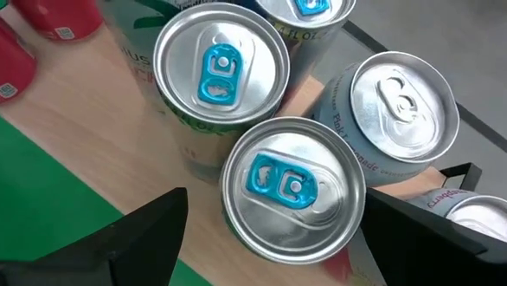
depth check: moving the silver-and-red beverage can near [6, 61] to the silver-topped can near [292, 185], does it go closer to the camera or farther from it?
closer
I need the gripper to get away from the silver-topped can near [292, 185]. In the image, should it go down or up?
down
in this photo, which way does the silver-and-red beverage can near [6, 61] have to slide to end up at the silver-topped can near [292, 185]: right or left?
right
